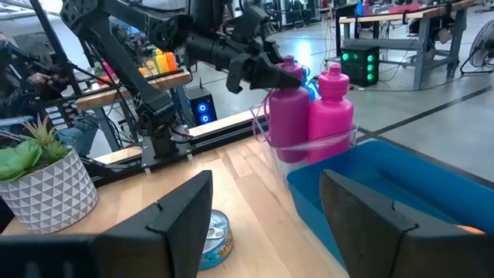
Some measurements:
Left or right of the claw is the tin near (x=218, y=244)? Tell me briefly. Left!
How far ahead of the fingertips, along the approach axis, is the tin? [cm] Tell me briefly. 17 cm.
How far should the end effector advance along its axis to be level with the blue bin near (x=383, y=167)? [cm] Tell me briefly. Estimated 29 cm.
Should the TCP slide left or right to align with the blue bin near (x=383, y=167)? Tell me briefly. The answer is right.
Compute the up-down displacement of the tin from the gripper's pointing axis in the end effector's frame. [cm] Tell me briefly. About 20 cm down.
